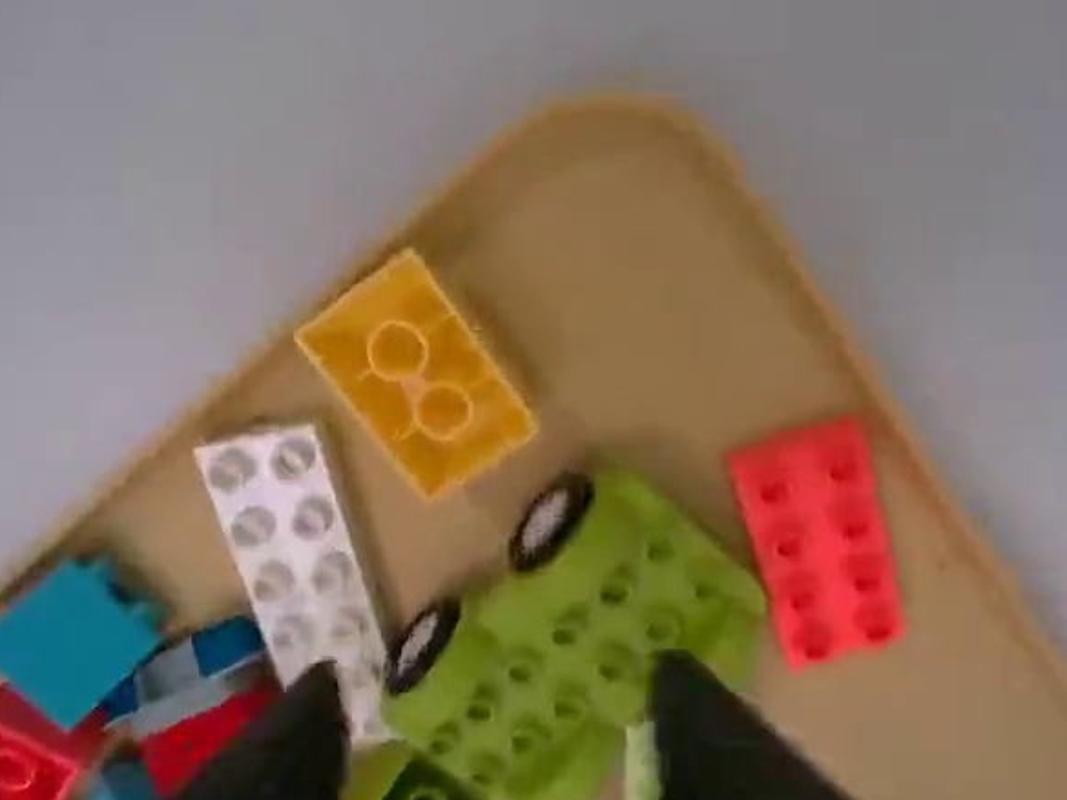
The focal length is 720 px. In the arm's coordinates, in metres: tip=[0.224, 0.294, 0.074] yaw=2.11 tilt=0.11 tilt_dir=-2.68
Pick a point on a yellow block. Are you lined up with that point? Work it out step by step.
Yellow block: at (418, 376)
Spot straight below the gripper: (498, 474)
Offset right in the image ~ -0.018 m
Offset up in the image ~ 0.023 m
Image right, in the arm's axes = (cos(yaw), sin(yaw)) = (cos(2.11), sin(2.11)) = (-0.513, 0.858)
Image up, in the arm's axes = (-sin(yaw), cos(yaw)) = (-0.858, -0.513)
Move = offset right * image right + offset up * image up = -0.018 * (-0.513, 0.858) + 0.023 * (-0.858, -0.513) = (-0.010, -0.027) m
Target = tip + move = (0.224, 0.294) + (-0.010, -0.027) = (0.214, 0.267) m
Distance to move = sqrt((-0.010)**2 + (-0.027)**2) = 0.029 m
Lined up (within 0.02 m)? 0.029 >= 0.02, so no
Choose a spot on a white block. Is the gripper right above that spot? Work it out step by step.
White block: at (294, 560)
Spot straight below the gripper: (498, 474)
Offset right in the image ~ -0.055 m
Offset up in the image ~ -0.031 m
Image right, in the arm's axes = (cos(yaw), sin(yaw)) = (cos(2.11), sin(2.11)) = (-0.513, 0.858)
Image up, in the arm's axes = (-sin(yaw), cos(yaw)) = (-0.858, -0.513)
Move = offset right * image right + offset up * image up = -0.055 * (-0.513, 0.858) + (-0.031) * (-0.858, -0.513) = (0.055, -0.031) m
Target = tip + move = (0.224, 0.294) + (0.055, -0.031) = (0.279, 0.263) m
Distance to move = sqrt(0.055**2 + (-0.031)**2) = 0.063 m
Lined up (within 0.02 m)? 0.063 >= 0.02, so no
